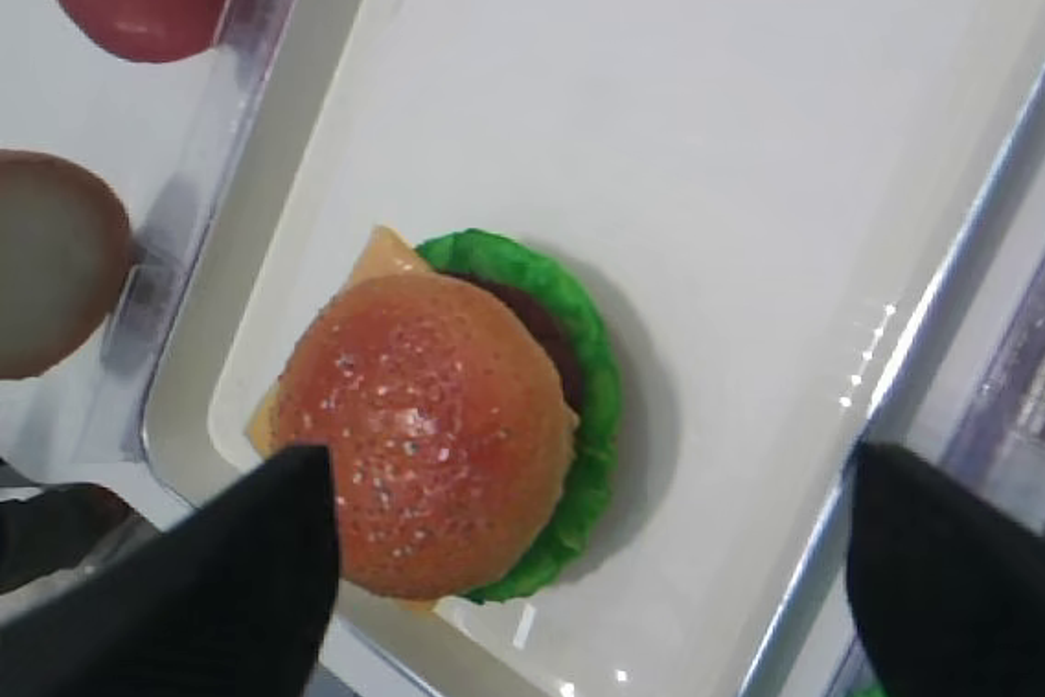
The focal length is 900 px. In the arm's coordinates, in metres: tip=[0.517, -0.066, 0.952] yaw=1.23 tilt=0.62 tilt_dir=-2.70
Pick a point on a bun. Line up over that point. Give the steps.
Bun: at (431, 396)
Where the gripper would land: (828, 424)
Gap right in the image: about -0.089 m
Gap up in the image: about 0.009 m
Image right, in the arm's axes = (cos(yaw), sin(yaw)) = (cos(1.23), sin(1.23)) = (0.334, 0.942)
Image up, in the arm's axes = (-sin(yaw), cos(yaw)) = (-0.942, 0.334)
Move = gap right * image right + gap up * image up = -0.089 * (0.334, 0.942) + 0.009 * (-0.942, 0.334) = (-0.038, -0.081) m
New position = tip + move = (0.517, -0.066) + (-0.038, -0.081) = (0.479, -0.147) m
Length of the move = sqrt((-0.038)^2 + (-0.081)^2) = 0.089 m
Lined up before moving (within 0.02 m)? 0.089 >= 0.02, so no
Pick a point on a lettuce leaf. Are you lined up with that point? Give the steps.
Lettuce leaf: at (484, 254)
Where the gripper would land: (828, 424)
Gap right in the image: about -0.107 m
Gap up in the image: about 0.052 m
Image right, in the arm's axes = (cos(yaw), sin(yaw)) = (cos(1.23), sin(1.23)) = (0.334, 0.942)
Image up, in the arm's axes = (-sin(yaw), cos(yaw)) = (-0.942, 0.334)
Move = gap right * image right + gap up * image up = -0.107 * (0.334, 0.942) + 0.052 * (-0.942, 0.334) = (-0.085, -0.083) m
New position = tip + move = (0.517, -0.066) + (-0.085, -0.083) = (0.432, -0.149) m
Length of the move = sqrt((-0.085)^2 + (-0.083)^2) = 0.119 m
Lined up (within 0.02 m)? 0.119 >= 0.02, so no
